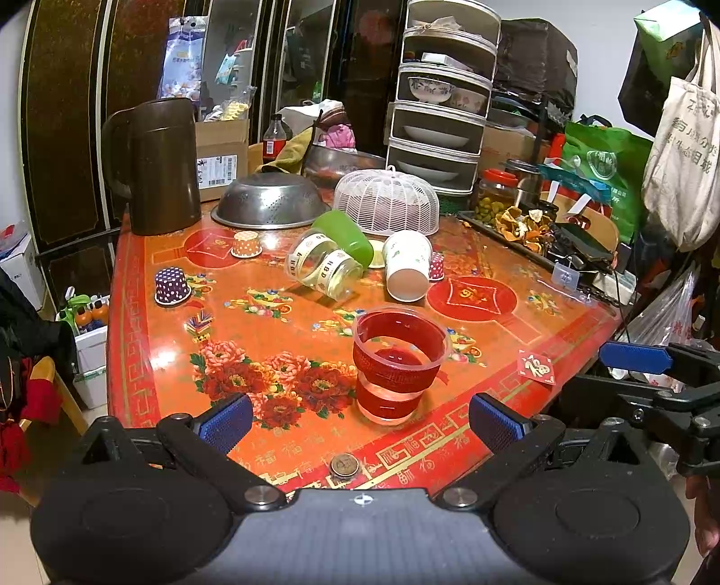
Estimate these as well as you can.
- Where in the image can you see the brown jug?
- column 155, row 167
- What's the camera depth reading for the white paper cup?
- around 15.3 inches
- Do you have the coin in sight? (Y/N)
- Y
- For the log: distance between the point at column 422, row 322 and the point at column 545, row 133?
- around 45.3 inches
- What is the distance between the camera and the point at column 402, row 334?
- around 10.8 inches
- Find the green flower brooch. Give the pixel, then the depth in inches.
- not in the image
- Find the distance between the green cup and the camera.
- around 16.9 inches
